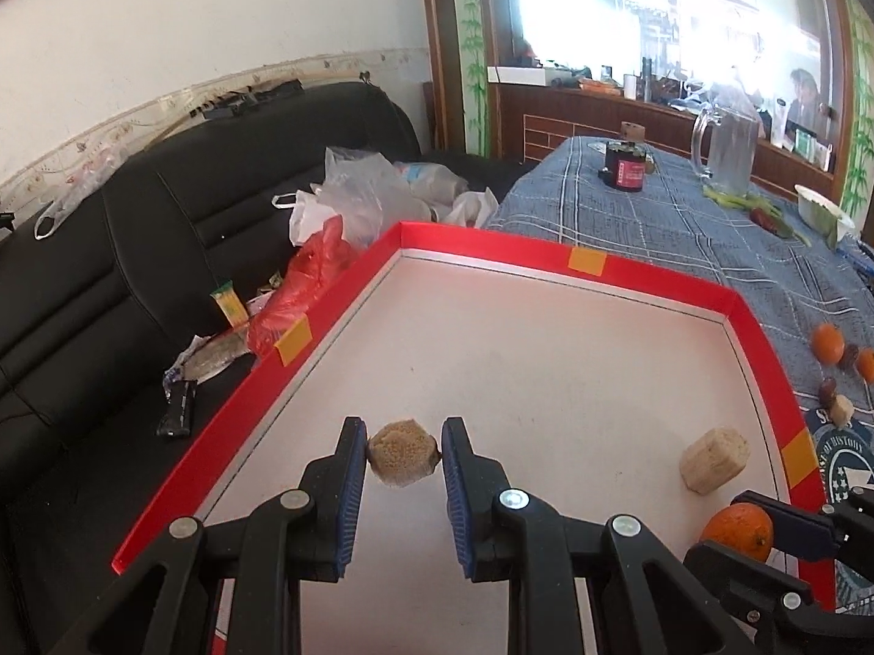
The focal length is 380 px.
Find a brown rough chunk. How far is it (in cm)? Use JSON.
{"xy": [403, 453], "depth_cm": 11.4}
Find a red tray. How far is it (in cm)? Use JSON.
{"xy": [652, 269], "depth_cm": 21.2}
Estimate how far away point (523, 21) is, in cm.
103.5
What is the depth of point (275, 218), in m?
0.896
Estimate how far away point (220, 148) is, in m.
0.792
